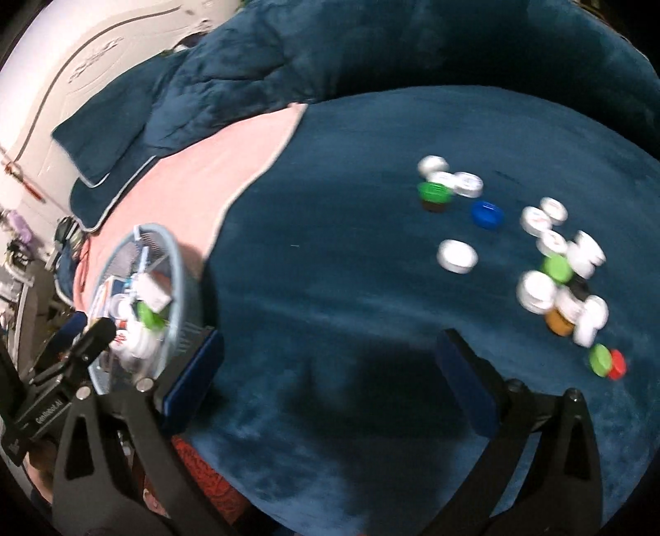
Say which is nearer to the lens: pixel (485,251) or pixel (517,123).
pixel (485,251)
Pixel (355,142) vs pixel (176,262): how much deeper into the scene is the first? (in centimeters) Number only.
9.4
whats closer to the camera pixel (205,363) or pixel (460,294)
pixel (205,363)
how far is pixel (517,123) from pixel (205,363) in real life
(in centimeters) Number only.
42.7
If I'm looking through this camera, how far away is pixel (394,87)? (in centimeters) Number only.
33.9
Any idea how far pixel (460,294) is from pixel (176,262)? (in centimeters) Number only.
25.9
